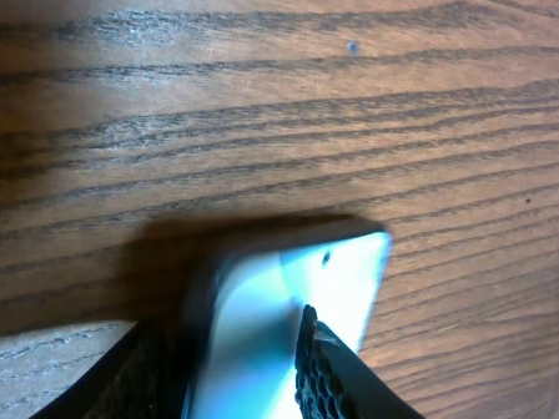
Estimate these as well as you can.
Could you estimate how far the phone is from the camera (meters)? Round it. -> 0.10
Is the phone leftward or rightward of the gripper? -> right
